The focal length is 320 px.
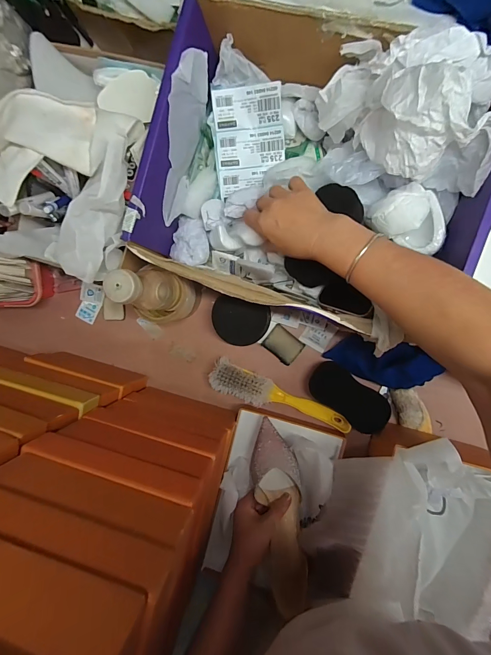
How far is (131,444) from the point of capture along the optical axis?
13.80 inches

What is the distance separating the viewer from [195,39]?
15.71 inches

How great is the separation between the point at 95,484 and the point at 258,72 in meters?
0.55

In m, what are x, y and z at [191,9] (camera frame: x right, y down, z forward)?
(-0.064, -0.373, 0.375)

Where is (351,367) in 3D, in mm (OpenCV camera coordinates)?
(164, 63, 496)

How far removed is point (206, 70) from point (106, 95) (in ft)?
0.48

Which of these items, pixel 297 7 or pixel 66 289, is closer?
pixel 297 7

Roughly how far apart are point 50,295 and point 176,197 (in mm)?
301

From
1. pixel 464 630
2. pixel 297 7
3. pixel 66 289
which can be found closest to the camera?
pixel 297 7

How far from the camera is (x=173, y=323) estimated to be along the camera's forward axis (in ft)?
1.81

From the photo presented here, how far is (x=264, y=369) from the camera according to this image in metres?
0.53

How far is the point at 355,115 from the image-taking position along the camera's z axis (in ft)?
1.27

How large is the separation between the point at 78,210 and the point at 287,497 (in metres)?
0.51

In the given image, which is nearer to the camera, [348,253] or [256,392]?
[348,253]

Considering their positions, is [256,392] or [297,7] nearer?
[297,7]

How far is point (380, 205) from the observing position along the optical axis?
40.6 centimetres

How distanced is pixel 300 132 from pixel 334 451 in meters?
0.50

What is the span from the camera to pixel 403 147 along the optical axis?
1.098 feet

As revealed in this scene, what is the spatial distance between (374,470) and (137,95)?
60.9 cm

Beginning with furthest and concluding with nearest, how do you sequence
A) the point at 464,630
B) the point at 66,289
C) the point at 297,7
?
the point at 66,289 → the point at 464,630 → the point at 297,7

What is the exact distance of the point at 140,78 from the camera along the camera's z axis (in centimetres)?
44.1

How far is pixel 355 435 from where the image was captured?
1.704 ft

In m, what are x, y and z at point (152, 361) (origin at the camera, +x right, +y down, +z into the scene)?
(-0.164, 0.060, 0.565)
